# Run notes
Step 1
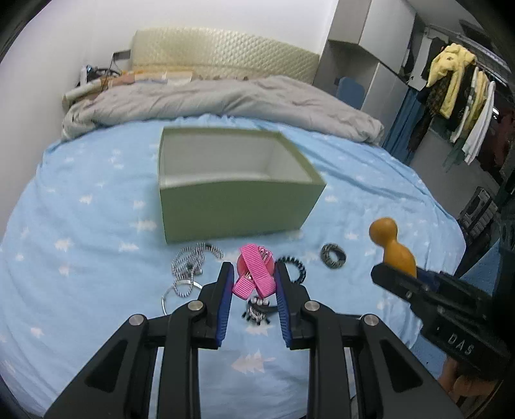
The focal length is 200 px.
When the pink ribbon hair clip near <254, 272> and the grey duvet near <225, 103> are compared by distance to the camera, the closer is the pink ribbon hair clip.
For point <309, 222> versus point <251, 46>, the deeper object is point <251, 46>.
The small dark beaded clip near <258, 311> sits 9.0 inches from the camera.
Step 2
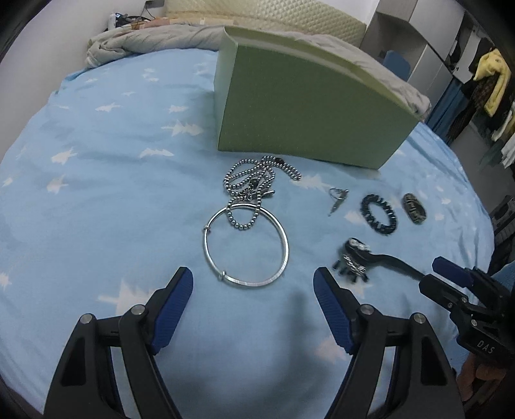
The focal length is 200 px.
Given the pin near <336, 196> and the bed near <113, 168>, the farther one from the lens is the pin.
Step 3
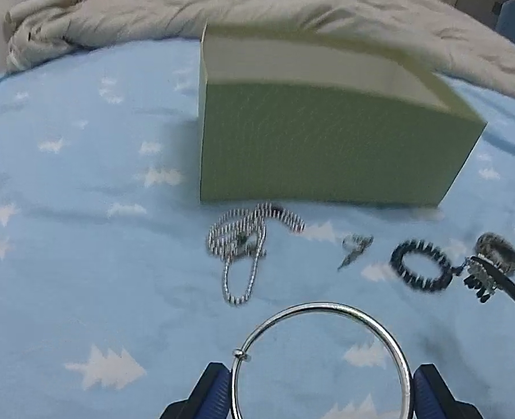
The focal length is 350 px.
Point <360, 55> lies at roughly 15.5 inches from the camera.
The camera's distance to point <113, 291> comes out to 8.8 inches.
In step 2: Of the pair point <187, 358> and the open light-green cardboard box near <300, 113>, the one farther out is the open light-green cardboard box near <300, 113>.
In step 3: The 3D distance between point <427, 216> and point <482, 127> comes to 4.1 inches.
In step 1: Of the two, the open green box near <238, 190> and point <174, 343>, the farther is the open green box near <238, 190>.
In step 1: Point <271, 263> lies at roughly 4.9 inches from the camera.
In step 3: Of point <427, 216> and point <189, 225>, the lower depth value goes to point <189, 225>.
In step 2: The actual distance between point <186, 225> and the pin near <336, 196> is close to 5.8 inches.
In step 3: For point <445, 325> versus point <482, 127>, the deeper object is point <482, 127>.
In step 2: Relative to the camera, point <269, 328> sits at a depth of 4.5 inches.
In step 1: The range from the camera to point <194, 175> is 15.8 inches.
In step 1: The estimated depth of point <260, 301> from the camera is 9.2 inches.
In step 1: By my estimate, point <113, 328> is 6.6 inches from the camera.
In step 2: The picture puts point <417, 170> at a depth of 12.2 inches.
